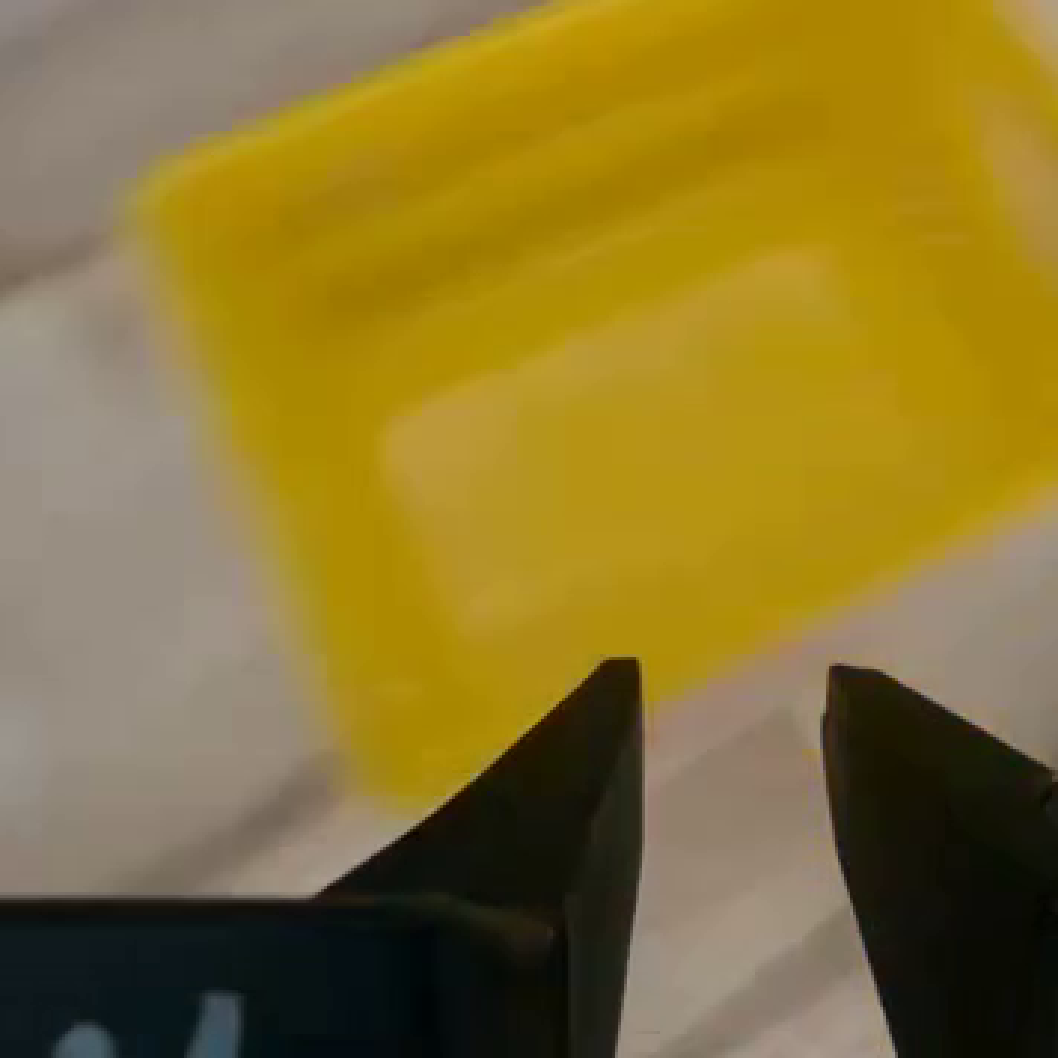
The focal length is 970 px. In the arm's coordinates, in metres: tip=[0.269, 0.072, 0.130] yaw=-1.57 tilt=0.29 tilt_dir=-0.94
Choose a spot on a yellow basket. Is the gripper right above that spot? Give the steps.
Yellow basket: pixel (690, 295)
Spot straight below the gripper: (567, 500)
Gap right in the image ≈ 0.032 m
Gap up in the image ≈ 0.051 m
Image right, in the arm's axes = (cos(yaw), sin(yaw)) = (cos(-1.57), sin(-1.57)) = (0.001, -1.000)
Image up, in the arm's axes = (-sin(yaw), cos(yaw)) = (1.000, 0.001)
Move = gap right × image right + gap up × image up = 0.032 × (0.001, -1.000) + 0.051 × (1.000, 0.001) = (0.051, -0.032) m
Goal = tip + move = (0.269, 0.072) + (0.051, -0.032) = (0.320, 0.040) m
Distance to move = √(0.051² + (-0.032)²) = 0.060 m
Lined up (within 0.02 m)? 0.060 ≥ 0.02, so no
